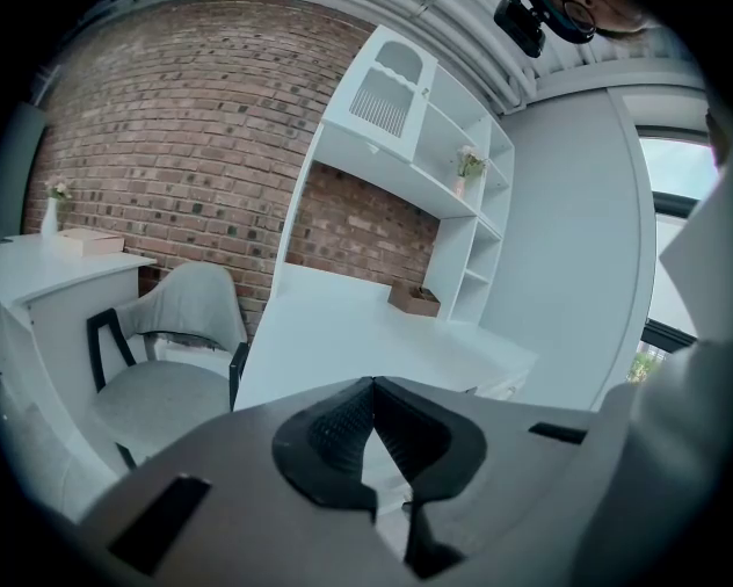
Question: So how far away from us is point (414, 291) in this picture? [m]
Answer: About 0.823 m.

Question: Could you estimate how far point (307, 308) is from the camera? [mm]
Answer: Looks like 460 mm.

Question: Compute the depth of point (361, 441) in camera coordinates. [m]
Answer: 0.083 m or so.

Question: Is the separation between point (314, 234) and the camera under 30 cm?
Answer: no

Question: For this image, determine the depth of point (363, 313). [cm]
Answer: Around 55.8 cm.

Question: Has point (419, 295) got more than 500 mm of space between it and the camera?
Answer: yes

